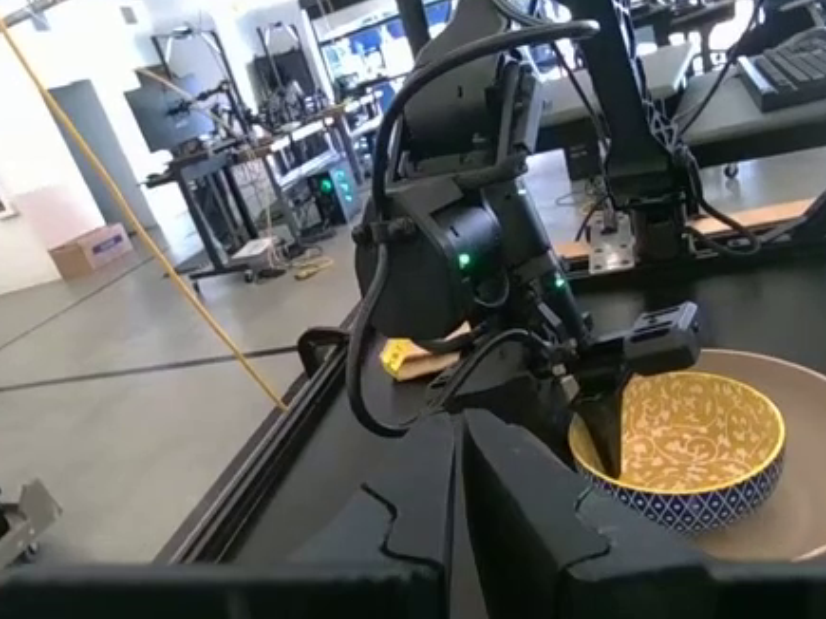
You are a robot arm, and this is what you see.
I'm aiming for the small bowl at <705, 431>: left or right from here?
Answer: right
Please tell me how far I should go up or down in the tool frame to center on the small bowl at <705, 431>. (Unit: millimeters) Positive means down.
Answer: 137
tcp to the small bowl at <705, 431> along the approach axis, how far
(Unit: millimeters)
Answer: 250
